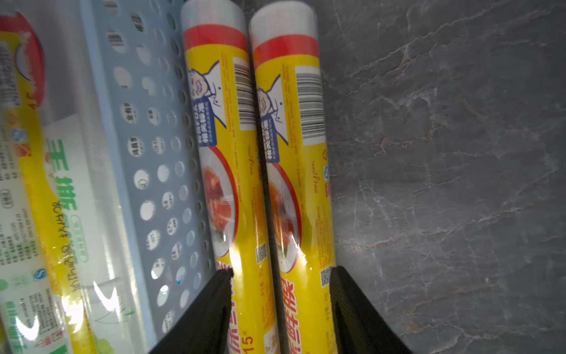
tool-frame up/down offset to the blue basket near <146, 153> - 0.052 m up
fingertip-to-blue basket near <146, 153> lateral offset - 0.066 m to the left
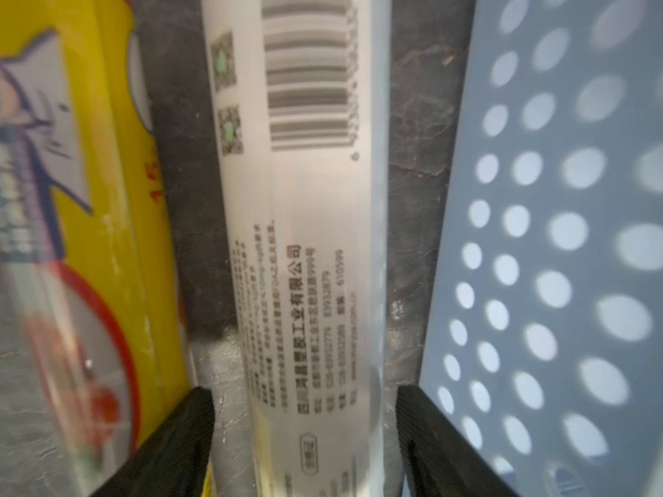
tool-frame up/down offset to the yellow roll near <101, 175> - 0.072 m up
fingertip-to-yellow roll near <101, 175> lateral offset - 0.047 m to the left
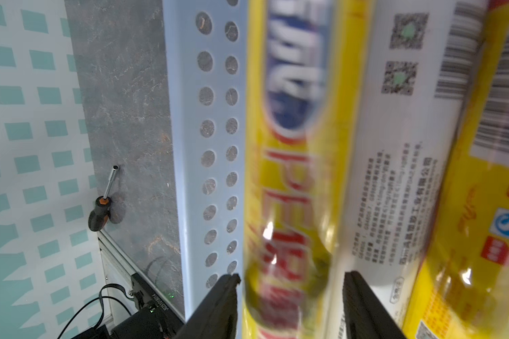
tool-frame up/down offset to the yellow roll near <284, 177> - 0.049 m up
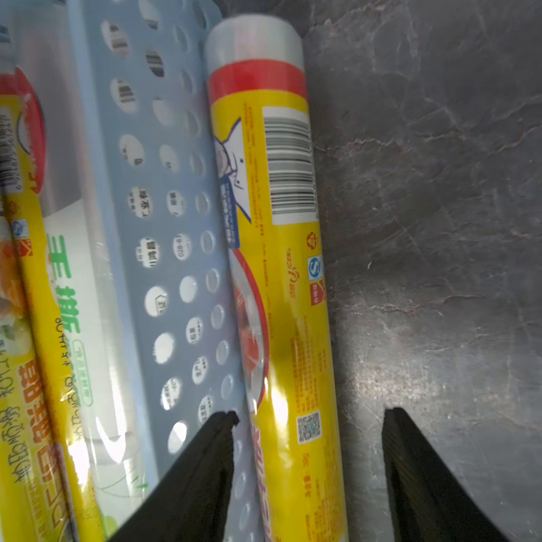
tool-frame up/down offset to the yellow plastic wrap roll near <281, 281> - 0.030 m up
